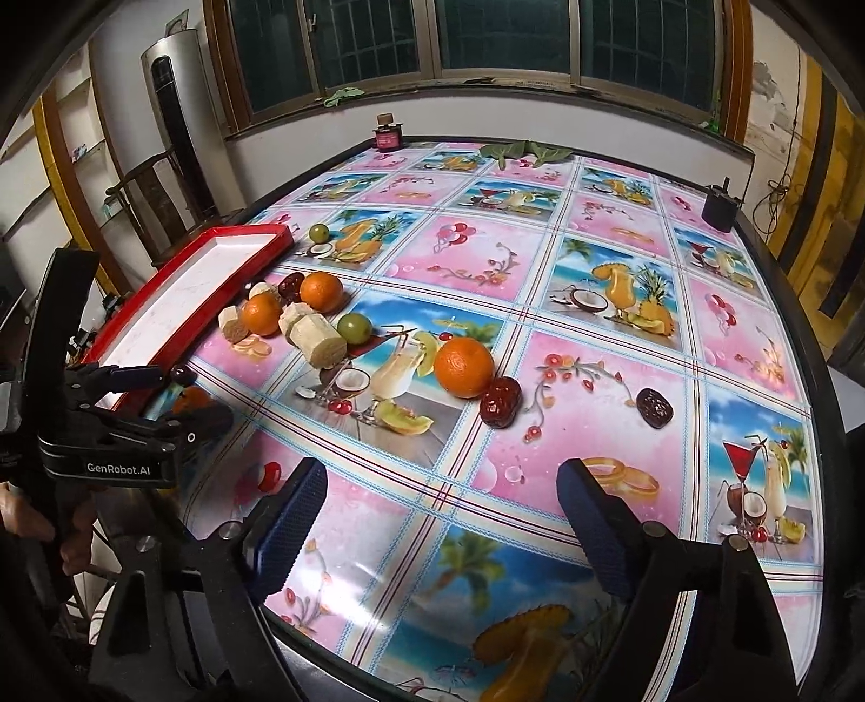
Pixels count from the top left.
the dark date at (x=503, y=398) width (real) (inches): 0.9
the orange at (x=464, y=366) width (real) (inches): 1.4
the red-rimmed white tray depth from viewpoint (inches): 12.4
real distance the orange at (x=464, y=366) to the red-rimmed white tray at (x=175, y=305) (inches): 14.9
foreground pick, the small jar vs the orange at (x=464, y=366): orange
